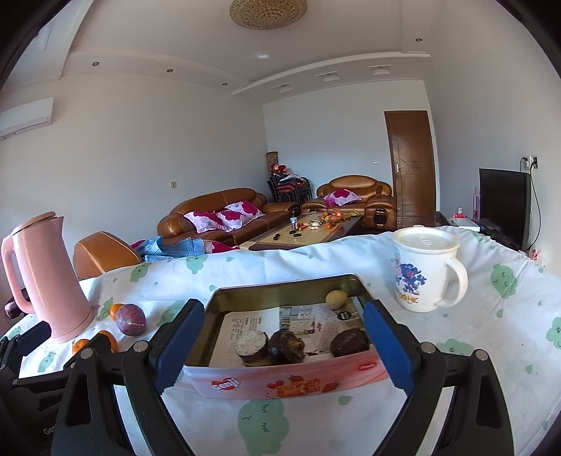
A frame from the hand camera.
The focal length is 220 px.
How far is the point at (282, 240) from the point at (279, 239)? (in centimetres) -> 6.6 cm
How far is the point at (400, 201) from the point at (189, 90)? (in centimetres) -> 431.6 cm
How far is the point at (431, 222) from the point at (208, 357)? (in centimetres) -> 411.4 cm
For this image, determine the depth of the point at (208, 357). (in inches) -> 8.5 in
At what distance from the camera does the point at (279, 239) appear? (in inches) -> 69.2 in
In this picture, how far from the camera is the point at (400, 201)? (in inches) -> 146.8 in
